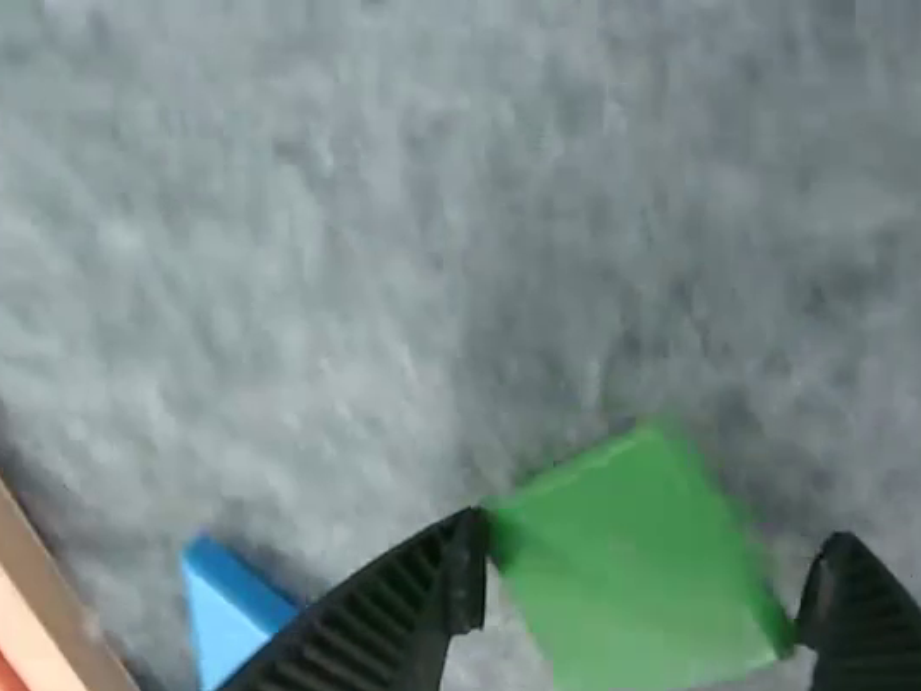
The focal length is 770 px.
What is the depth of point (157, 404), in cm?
12.2
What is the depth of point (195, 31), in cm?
10.3
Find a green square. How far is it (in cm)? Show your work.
Location: (638, 568)
Edge pixels: (576, 457), (693, 685)
Apparent size = √((693 - 576)² + (685 - 457)²) = 256 px
Actual size ≈ 4.1 cm
Depth = focal length × actual size / apparent size = 770 × 4.1 / 256 = 12.3 cm
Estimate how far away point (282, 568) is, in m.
0.131
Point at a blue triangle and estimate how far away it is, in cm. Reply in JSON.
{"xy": [229, 604], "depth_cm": 12.5}
